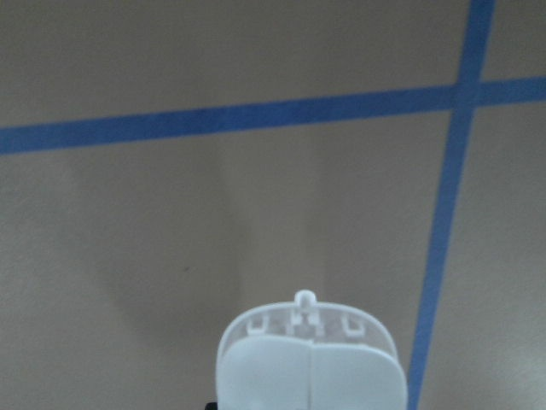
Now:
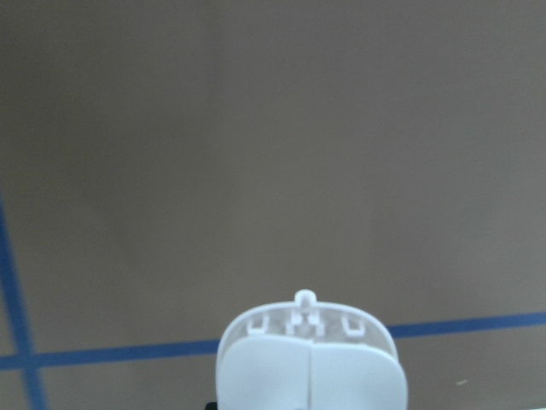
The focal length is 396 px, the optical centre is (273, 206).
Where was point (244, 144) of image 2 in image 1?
out of view
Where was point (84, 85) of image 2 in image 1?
out of view
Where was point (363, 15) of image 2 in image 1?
out of view
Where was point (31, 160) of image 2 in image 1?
out of view
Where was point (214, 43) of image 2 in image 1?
out of view
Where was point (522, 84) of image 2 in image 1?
out of view
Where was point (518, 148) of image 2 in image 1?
out of view
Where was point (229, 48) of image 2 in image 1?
out of view
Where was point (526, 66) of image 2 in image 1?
out of view
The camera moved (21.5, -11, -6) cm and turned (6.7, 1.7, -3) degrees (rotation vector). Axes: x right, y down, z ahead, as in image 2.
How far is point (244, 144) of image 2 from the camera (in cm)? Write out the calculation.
Match in image 1: out of view, so can't triangulate
Depth: about 20.9 cm
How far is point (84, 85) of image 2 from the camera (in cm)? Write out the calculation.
Match in image 1: out of view, so can't triangulate
Depth: about 19.2 cm
